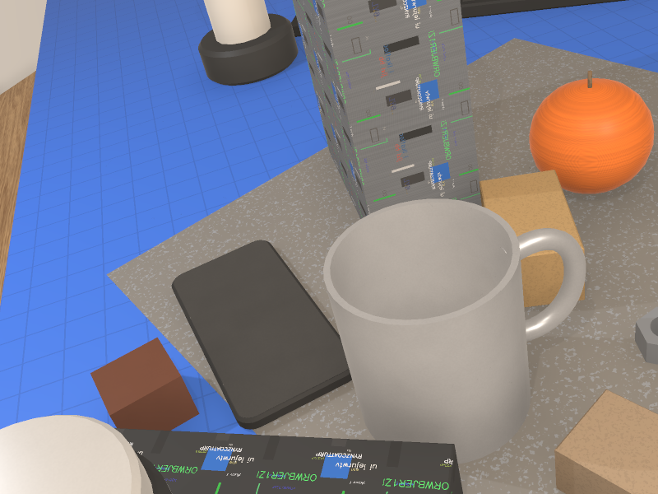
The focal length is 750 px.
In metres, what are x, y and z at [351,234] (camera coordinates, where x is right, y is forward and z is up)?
(0.010, 0.347, 0.006)

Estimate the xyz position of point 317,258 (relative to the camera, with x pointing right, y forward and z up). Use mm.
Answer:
(-7, 483, -8)

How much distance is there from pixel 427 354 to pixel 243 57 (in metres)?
0.47

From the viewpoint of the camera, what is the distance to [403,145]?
42.7 cm

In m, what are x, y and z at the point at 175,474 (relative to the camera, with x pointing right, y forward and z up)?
(-0.065, 0.321, -0.097)

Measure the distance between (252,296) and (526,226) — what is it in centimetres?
16.5

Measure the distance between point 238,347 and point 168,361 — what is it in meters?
0.04

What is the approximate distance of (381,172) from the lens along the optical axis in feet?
1.42

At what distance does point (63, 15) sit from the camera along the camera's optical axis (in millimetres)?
1034

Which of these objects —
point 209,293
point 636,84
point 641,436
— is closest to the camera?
point 641,436

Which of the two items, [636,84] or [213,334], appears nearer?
[213,334]

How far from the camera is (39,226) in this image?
59.3cm

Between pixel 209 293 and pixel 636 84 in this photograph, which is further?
pixel 636 84

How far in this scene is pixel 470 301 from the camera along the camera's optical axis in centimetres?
38.2

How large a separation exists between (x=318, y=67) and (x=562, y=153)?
0.522ft

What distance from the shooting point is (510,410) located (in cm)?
33.6

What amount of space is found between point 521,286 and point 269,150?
33.6 centimetres

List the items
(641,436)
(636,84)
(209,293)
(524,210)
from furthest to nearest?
(636,84) > (209,293) > (524,210) > (641,436)

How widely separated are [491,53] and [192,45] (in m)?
0.35

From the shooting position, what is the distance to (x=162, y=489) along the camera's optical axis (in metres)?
0.23

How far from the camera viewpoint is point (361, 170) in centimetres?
43.0

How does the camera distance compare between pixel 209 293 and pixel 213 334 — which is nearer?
pixel 213 334

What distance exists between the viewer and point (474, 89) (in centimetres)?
61.7
